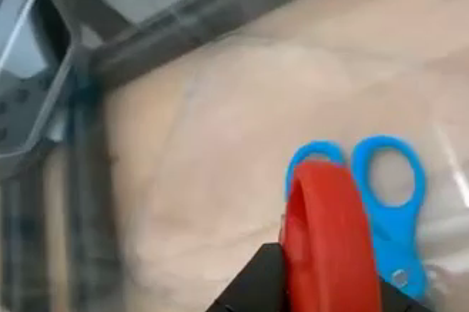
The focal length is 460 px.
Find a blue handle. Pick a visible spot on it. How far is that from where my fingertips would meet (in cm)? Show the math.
Where the fingertips would meet: at (294, 259), depth ≈ 11.0 cm
Blue handle: at (401, 271), depth ≈ 17.7 cm
Ahead = object depth − fingertip depth = 17.7 − 11.0 = 6.7 cm
Right of the fingertips ≈ 4.7 cm
Down from the fingertips ≈ 1.7 cm
Total distance = √(ahead² + right² + down²) = √(6.7² + 4.7² + 1.7²) = 8.4 cm
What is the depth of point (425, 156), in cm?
19.3
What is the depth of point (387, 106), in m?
0.205
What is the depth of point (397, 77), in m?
0.206
